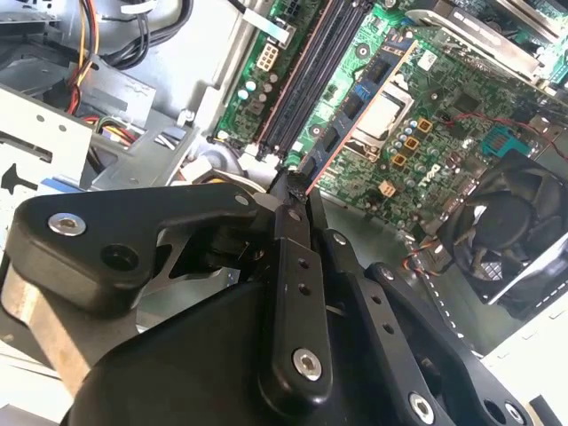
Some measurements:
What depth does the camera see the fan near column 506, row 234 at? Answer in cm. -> 25.0 cm
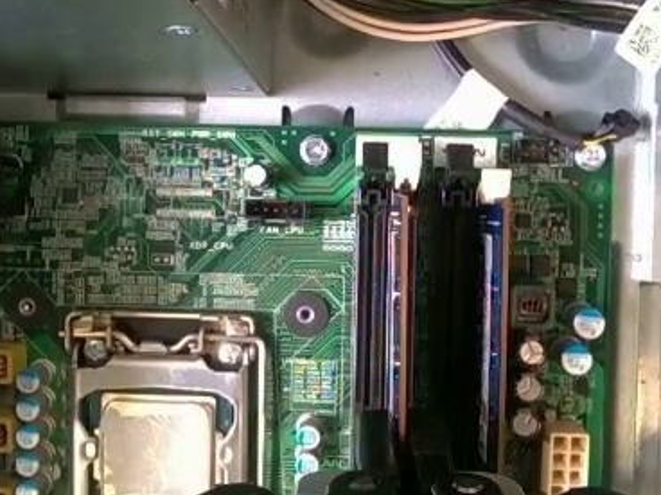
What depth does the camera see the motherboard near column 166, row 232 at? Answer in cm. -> 19.0 cm
